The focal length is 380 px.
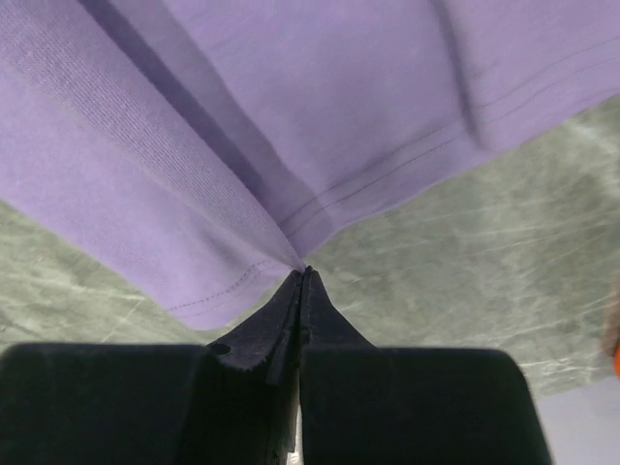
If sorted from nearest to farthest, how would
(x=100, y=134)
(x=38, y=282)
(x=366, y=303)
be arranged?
(x=100, y=134) → (x=38, y=282) → (x=366, y=303)

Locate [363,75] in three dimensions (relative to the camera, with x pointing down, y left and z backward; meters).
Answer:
(-0.049, -0.015, -0.120)

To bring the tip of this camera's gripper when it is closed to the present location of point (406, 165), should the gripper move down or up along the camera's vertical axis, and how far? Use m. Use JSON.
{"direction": "up", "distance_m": 0.043}

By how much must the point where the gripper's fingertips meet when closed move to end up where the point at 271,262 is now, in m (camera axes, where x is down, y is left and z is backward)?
(-0.005, 0.015, -0.018)

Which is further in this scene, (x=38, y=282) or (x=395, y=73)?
(x=38, y=282)

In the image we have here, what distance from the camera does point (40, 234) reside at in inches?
5.79

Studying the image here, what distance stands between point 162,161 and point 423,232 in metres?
0.118

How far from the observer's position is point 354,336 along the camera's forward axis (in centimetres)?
8.4

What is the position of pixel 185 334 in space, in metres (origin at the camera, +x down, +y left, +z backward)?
(0.058, 0.073, -0.210)

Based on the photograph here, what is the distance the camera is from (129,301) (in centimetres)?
18.3

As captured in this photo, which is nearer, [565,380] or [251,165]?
[251,165]

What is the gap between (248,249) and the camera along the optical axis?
0.159 metres

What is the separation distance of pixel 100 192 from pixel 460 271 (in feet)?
0.565

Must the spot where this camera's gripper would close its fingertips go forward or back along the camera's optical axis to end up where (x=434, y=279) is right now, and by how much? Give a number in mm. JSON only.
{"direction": "forward", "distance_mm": 55}

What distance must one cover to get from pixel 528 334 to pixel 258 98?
25.2 cm

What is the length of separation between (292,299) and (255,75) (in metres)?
0.069

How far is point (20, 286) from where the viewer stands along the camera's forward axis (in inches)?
6.53

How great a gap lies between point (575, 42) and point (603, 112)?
1.60 inches

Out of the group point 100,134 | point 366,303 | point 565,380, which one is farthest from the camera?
point 565,380

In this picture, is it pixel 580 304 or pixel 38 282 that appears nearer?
pixel 38 282

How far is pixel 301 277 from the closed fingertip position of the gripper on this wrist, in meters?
0.015

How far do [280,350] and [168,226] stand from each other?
0.301 ft

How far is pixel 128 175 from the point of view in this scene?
13.0cm

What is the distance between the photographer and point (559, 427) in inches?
15.21

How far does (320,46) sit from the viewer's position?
0.369 ft

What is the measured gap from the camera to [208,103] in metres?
0.120

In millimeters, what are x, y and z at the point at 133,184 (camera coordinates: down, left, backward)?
(-16, 64, -132)
